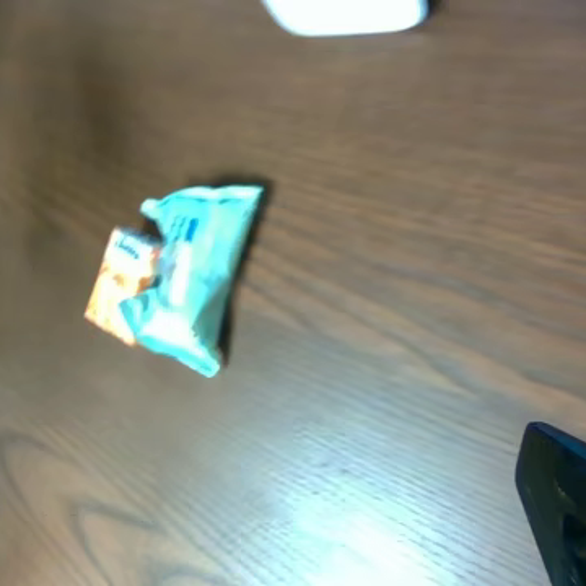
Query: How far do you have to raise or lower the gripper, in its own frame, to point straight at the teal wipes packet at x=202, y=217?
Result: 27 millimetres down
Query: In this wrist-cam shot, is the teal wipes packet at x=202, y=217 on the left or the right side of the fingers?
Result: Left
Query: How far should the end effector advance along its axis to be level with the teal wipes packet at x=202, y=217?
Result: 257 millimetres
